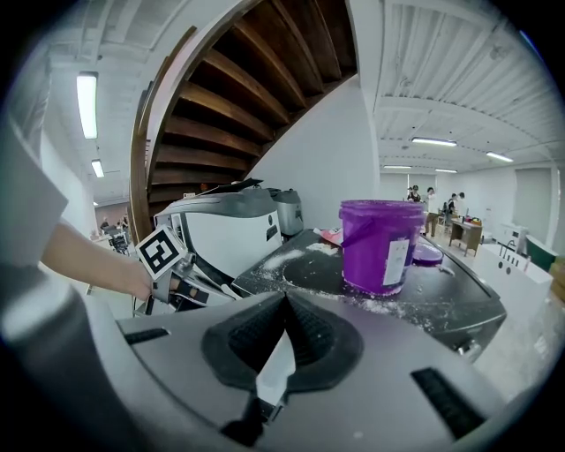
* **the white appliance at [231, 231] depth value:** 491 millimeters
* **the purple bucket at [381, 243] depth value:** 180 millimeters
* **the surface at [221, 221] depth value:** 474 millimeters
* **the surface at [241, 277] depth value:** 298 millimeters
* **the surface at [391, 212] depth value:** 160 millimeters
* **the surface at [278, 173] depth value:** 1643 millimeters
